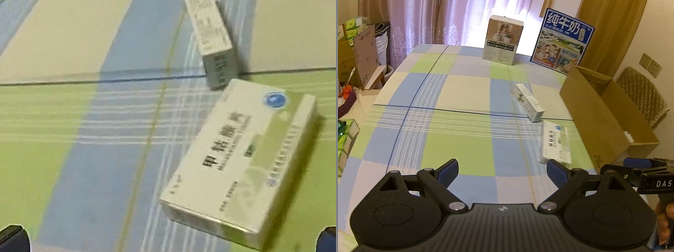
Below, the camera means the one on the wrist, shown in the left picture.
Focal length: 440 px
Query: the depth at the checked tablecloth located at (9, 164), in centimeters? A rough figure will do.
Result: 37 cm.
Query: open gripper how much for the flat medicine box located at (240, 164), in centimeters? A rough figure will do.
Result: 8 cm.
Query: Say the depth of the flat medicine box located at (240, 164). In centimeters, please. A rough figure will do.
Result: 29 cm.
